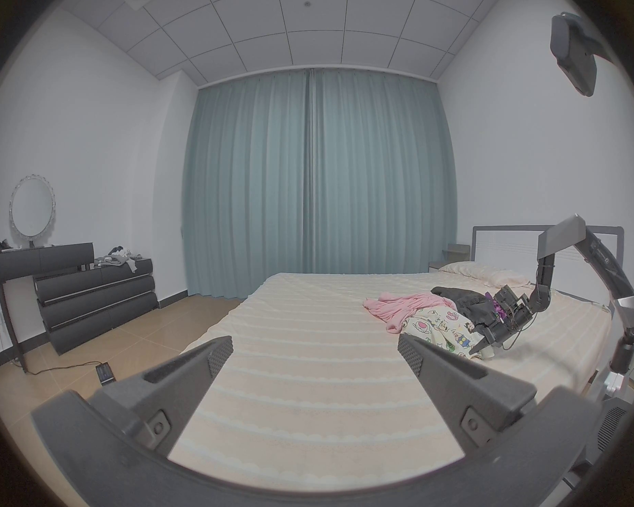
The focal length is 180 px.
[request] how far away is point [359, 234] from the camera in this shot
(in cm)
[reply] 176
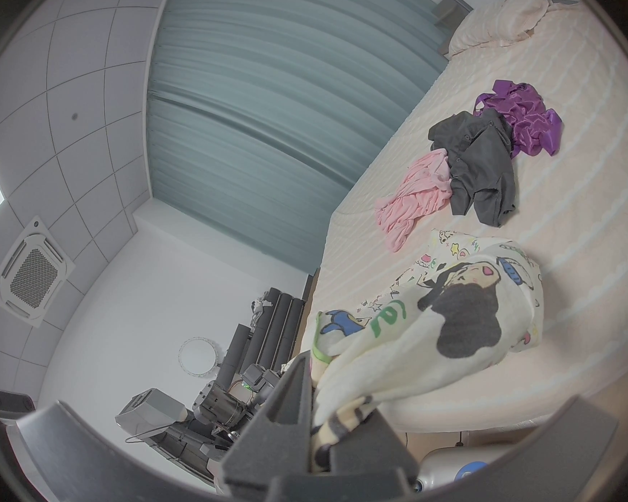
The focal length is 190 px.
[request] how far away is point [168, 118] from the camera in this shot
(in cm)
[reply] 144
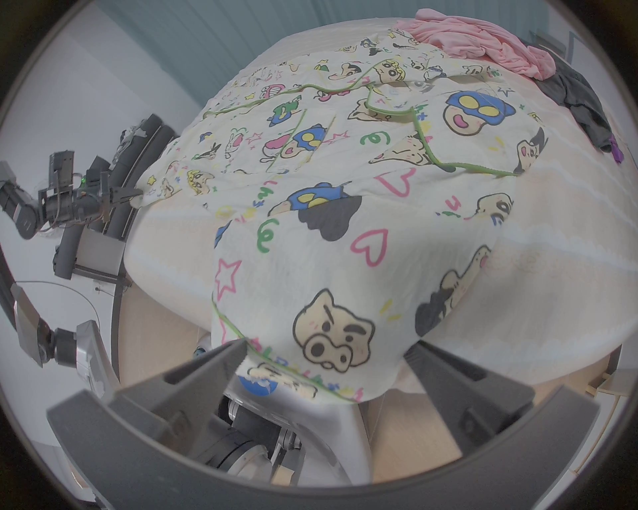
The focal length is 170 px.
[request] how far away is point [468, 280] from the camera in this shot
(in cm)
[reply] 8
